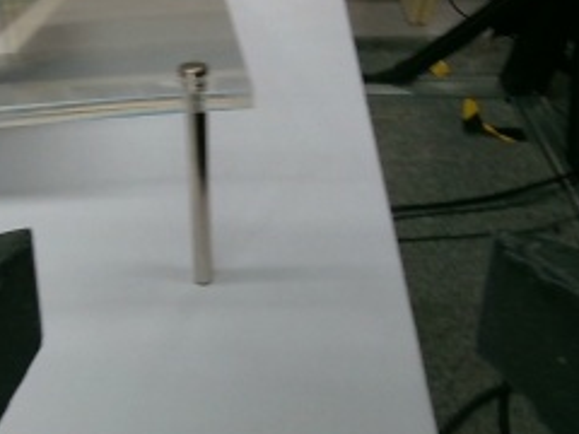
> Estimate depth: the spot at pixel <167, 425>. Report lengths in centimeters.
Roughly 13.9 cm
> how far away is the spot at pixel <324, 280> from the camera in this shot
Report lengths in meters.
Roughly 0.178 m
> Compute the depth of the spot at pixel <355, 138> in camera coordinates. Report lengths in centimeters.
Roughly 23.2 cm
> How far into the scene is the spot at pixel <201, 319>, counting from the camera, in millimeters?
Roughly 163 mm
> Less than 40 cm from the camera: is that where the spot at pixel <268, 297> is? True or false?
True
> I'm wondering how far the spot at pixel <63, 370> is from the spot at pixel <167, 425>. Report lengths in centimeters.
Roughly 3.6 cm
